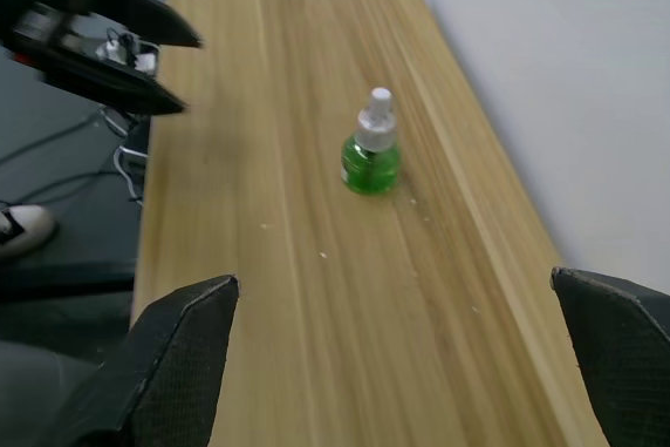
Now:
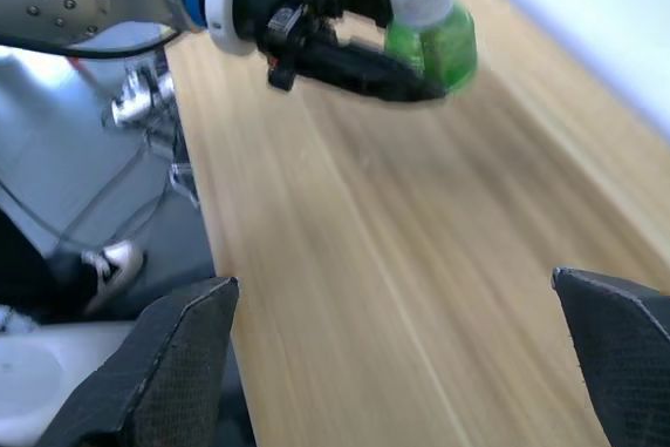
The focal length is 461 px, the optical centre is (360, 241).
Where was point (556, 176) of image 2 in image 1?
[497, 350]
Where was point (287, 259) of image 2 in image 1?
hidden
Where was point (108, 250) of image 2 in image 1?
[15, 210]
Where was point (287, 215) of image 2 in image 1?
hidden
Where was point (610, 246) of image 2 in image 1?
[527, 442]
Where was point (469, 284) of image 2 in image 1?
[386, 442]
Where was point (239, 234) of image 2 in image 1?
hidden
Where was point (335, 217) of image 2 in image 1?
[274, 322]
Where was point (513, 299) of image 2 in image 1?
out of view
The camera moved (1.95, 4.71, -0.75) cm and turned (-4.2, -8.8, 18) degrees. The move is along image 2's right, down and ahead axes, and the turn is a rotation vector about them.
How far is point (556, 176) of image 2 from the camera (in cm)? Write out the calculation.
In image 1: (497, 350)
Lens distortion: small
With the camera's turn undone = (497, 350) rotated by (4.2, 8.8, -18) degrees = (599, 260)
Parallax in y = 260 - 176 = 84 px
Pixels from centre = 260 - 241 = 19 px
Depth = (focal length · move down - pixels from centre · move ahead) / parallax = (461 · 4.71 - 19 · (-0.75)) / 84 = (2171.31 - (-14.25)) / 84 = 2185.56 / 84 = 26.0 cm
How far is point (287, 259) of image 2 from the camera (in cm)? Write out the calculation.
In image 1: hidden, so can't triangulate
Depth by eye ≈ 26.4 cm
